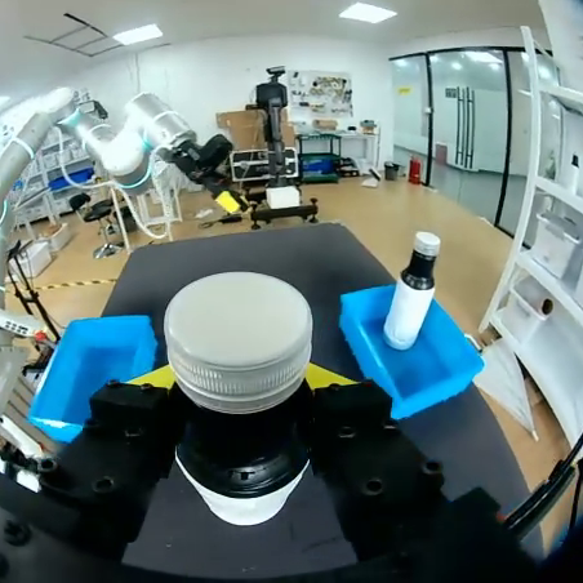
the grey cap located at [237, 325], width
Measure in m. Maybe 0.041 m.
